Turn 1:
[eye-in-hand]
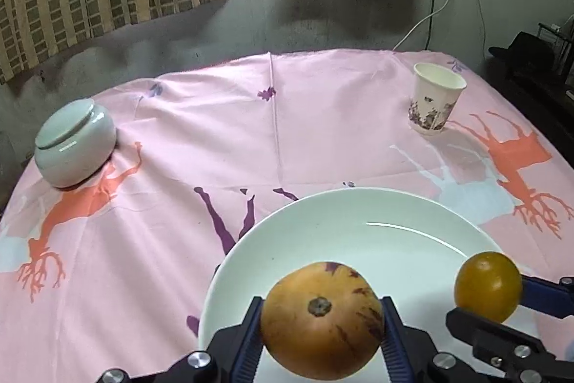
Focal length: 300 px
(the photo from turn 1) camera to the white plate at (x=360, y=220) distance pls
10.5 inches

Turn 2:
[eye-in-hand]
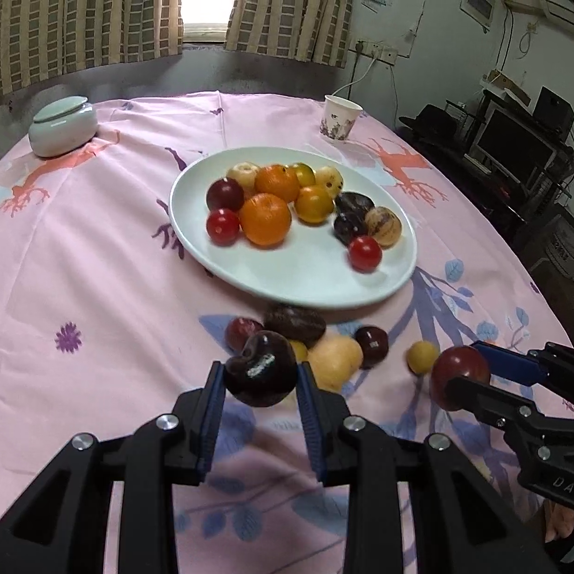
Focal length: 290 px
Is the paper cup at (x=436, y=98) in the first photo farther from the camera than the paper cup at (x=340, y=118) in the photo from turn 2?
No

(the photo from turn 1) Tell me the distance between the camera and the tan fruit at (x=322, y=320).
3.9 inches

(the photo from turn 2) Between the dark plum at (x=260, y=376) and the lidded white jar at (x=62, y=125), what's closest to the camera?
The dark plum

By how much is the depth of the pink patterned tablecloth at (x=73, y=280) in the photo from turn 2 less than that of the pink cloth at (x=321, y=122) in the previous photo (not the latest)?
6.6 inches

